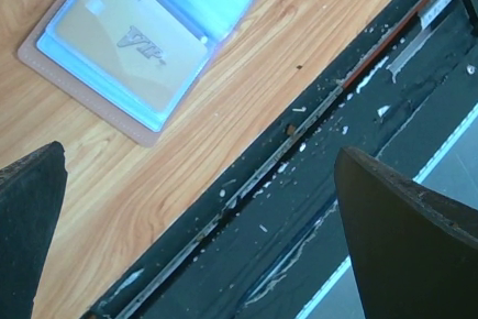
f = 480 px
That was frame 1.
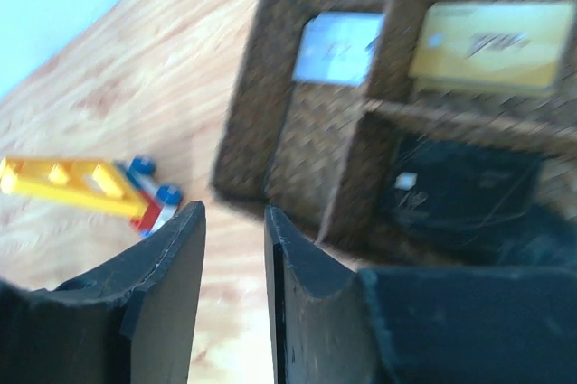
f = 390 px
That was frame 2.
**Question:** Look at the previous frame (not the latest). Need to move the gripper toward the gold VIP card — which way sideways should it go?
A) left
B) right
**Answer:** A) left

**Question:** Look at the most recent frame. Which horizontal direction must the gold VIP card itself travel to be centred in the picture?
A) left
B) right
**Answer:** A) left

